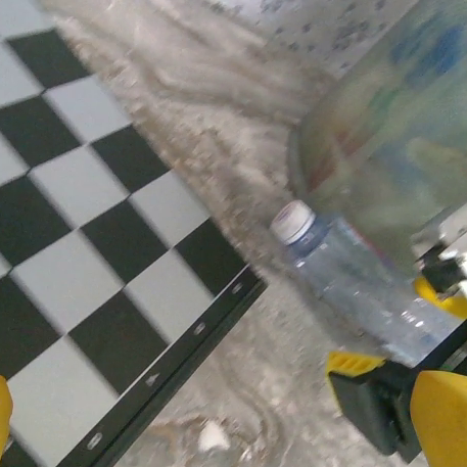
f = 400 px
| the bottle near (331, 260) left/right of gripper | right |
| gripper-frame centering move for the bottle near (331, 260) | 10cm right, 7cm down |
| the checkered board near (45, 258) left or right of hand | left |
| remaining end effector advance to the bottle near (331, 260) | 21cm |
